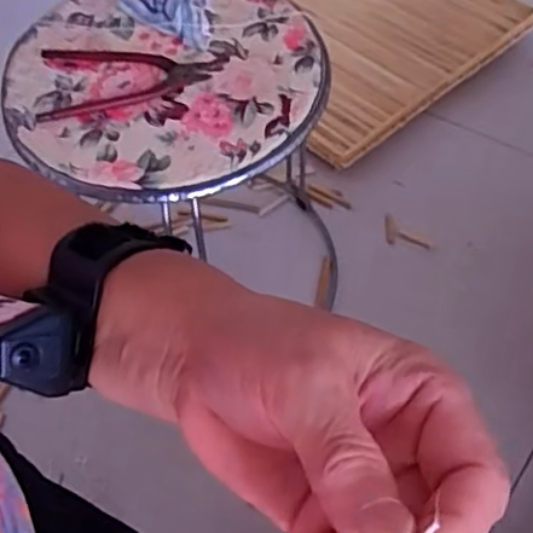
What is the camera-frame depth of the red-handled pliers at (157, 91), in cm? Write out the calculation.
Opposite edges: (42, 51), (232, 55)
Real span across the view: about 17.0 cm
Apparent span = sqrt((232 - 42)^2 + (55 - 51)^2) = 190 px
Focal length: about 720 px
Distance from the camera = focal length * real span / apparent span = 720 * 17.0 / 190 = 64.4 cm
